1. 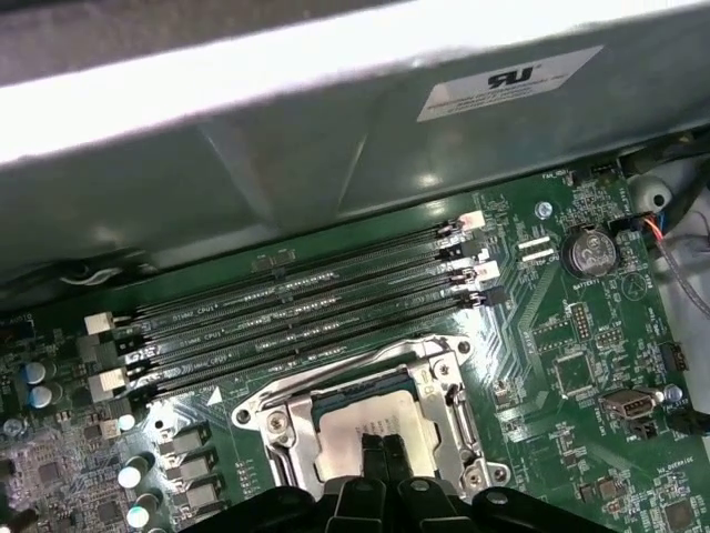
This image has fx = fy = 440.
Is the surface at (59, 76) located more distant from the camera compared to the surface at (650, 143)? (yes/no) no
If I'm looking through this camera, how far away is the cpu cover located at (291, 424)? Estimated at 17.1 cm.
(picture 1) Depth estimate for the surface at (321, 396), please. The depth is 17.3 cm.
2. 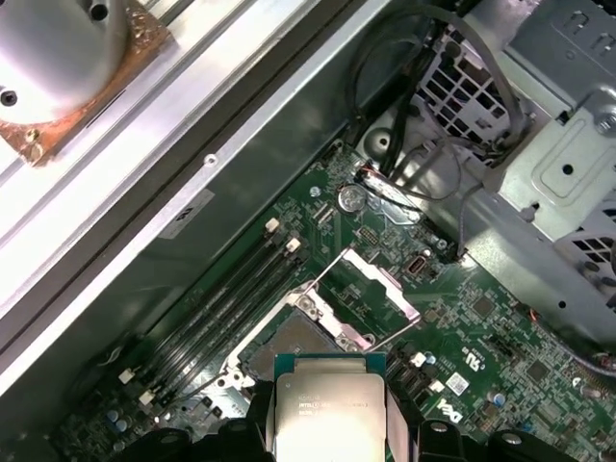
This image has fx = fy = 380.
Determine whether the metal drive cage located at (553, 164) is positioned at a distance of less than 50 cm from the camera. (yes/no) yes
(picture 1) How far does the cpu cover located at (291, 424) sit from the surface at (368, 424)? Best guess: 3.0 cm.
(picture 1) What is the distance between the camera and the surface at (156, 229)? The camera is 12.5 cm from the surface at (156, 229).
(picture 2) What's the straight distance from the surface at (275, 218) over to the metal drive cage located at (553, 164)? approx 17.7 cm
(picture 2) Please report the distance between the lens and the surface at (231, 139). Close to 13.5 cm.
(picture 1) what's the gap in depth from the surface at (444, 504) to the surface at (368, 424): Looks like 7.0 cm.
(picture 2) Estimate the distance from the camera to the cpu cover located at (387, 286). Around 27.5 cm.
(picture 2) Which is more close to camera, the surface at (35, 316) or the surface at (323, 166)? the surface at (35, 316)
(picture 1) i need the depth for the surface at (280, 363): Roughly 17.6 cm.
